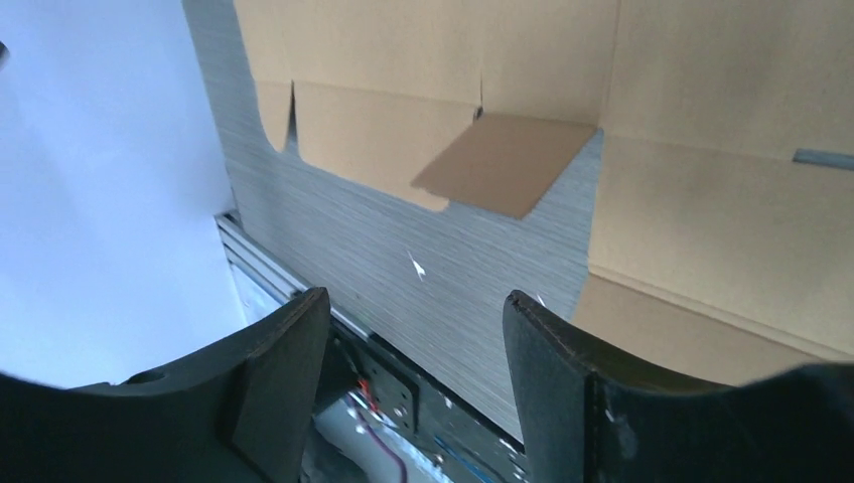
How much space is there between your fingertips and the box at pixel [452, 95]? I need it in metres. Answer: 0.121
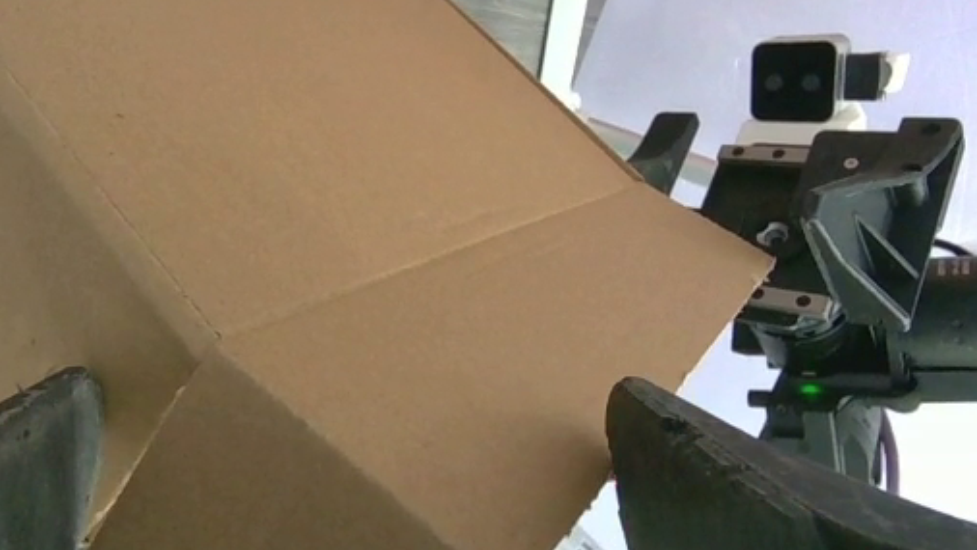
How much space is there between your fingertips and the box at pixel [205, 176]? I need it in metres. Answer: 0.046
